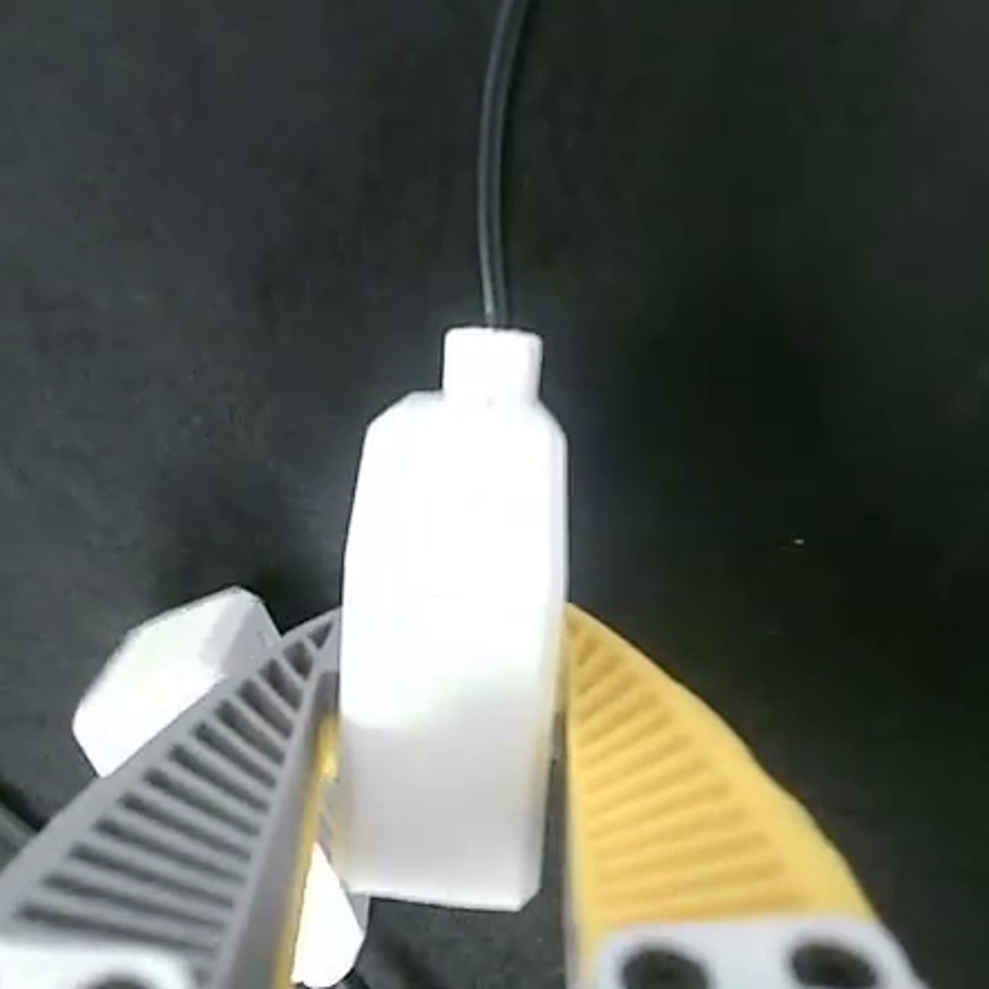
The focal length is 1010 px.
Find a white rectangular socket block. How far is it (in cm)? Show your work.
Location: (447, 632)
Edges: (436, 902), (470, 329)
Size in the image = √((470 − 436)² + (902 − 329)²) = 574 px
Actual size ≈ 6.0 cm
Depth = focal length × actual size ÷ size in the image = 1010 × 6.0 ÷ 574 = 10.6 cm
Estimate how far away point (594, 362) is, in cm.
14.5
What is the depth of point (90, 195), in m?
0.150
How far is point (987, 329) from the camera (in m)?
0.138
